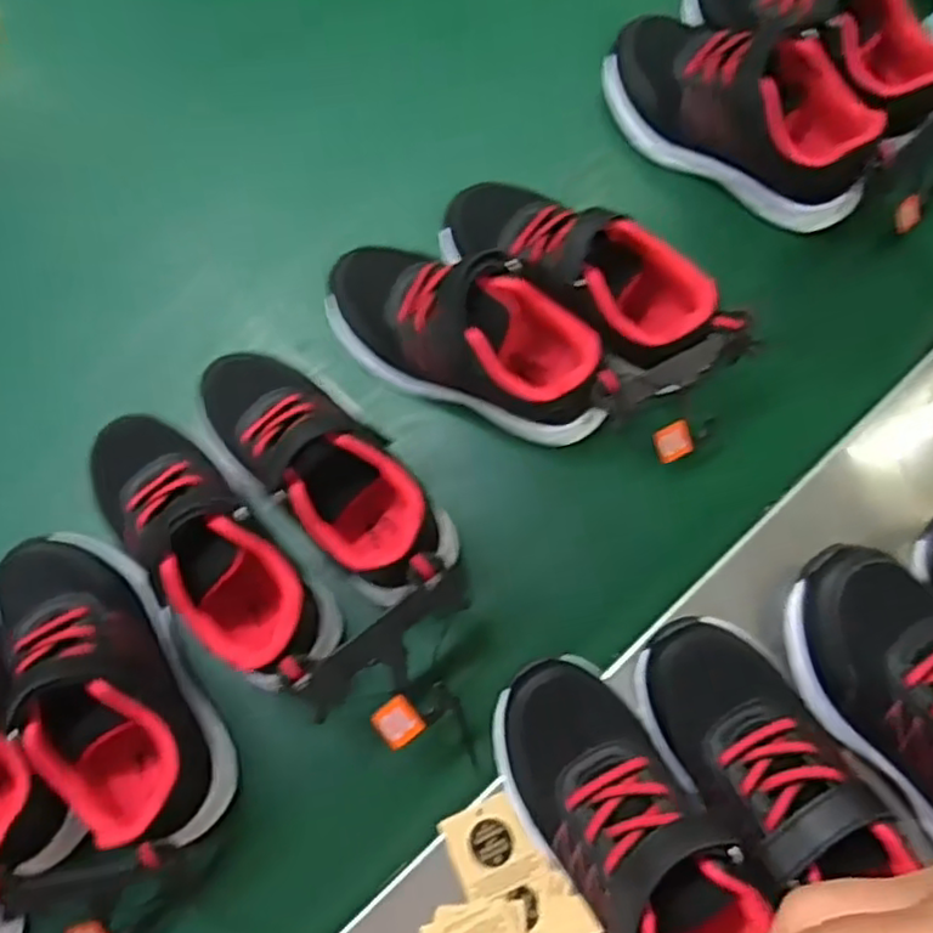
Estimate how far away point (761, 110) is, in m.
0.47
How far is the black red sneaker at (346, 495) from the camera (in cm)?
44.9
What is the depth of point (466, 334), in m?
0.43
